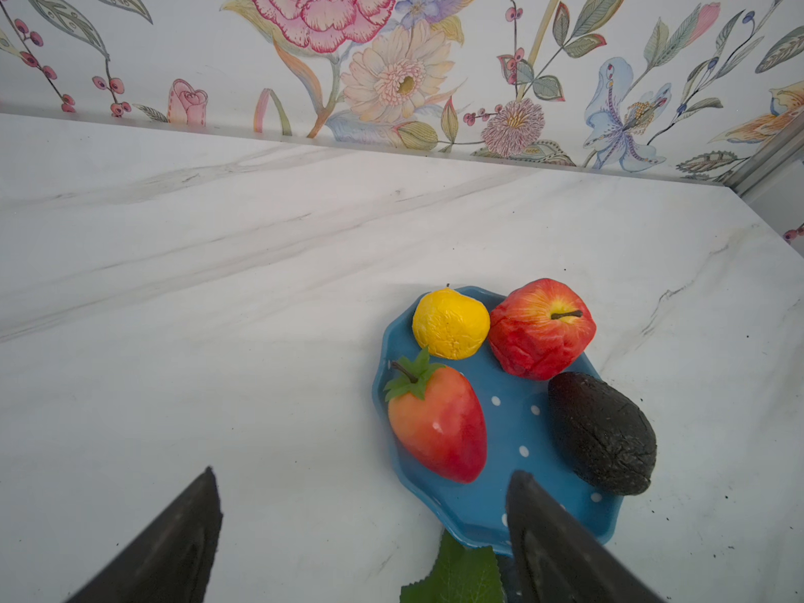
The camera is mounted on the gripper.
- Which horizontal direction in the image must a gripper holding the yellow fruit located at (452, 321) go to deliver it to the avocado located at (601, 427), left or right?
A. left
B. right
- B.
- If you stood behind the camera looking the way it points, which hand would be on the side of the avocado located at (601, 427): left or right?
A. left
B. right
- B.
